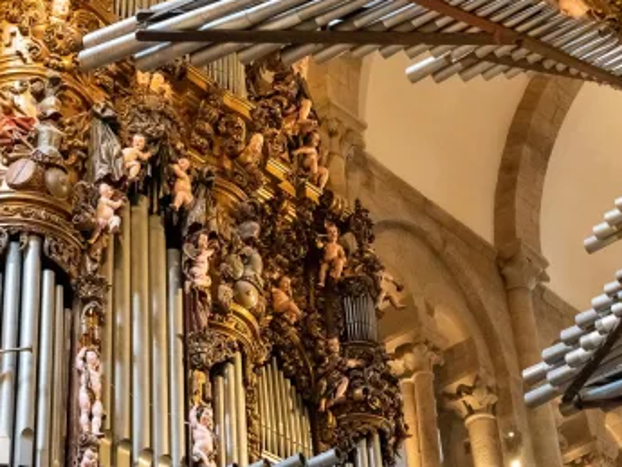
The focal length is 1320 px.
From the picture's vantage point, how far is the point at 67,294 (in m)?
10.3

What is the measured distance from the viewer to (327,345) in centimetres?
1292

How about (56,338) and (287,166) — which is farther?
(287,166)

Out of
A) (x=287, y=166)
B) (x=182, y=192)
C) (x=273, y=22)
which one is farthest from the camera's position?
(x=287, y=166)

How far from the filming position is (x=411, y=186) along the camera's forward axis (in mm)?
20100

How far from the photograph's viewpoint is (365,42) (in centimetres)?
689

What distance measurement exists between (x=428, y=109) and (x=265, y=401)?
9.82 m

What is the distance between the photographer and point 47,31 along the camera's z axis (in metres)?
11.4

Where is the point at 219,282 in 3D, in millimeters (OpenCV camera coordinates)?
(-820, 434, 11738)

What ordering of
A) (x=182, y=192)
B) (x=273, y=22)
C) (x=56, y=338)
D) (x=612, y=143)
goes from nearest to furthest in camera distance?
(x=273, y=22)
(x=56, y=338)
(x=182, y=192)
(x=612, y=143)

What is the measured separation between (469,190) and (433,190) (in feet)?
2.82

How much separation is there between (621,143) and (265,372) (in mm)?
13377

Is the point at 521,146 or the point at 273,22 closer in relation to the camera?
the point at 273,22

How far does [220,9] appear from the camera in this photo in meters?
6.82

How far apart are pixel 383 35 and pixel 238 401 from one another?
5.09 metres

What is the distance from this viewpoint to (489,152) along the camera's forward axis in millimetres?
21772

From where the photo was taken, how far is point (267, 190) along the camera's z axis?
43.9 ft

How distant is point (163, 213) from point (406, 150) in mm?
9170

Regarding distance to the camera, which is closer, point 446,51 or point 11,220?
point 446,51

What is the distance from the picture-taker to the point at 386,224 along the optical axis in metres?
18.9

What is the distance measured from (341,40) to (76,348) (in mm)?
4124

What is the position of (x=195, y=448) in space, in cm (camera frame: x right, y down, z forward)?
(-90, 168, 1028)

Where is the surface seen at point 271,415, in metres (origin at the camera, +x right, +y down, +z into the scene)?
(-0.36, 1.64, 11.86)
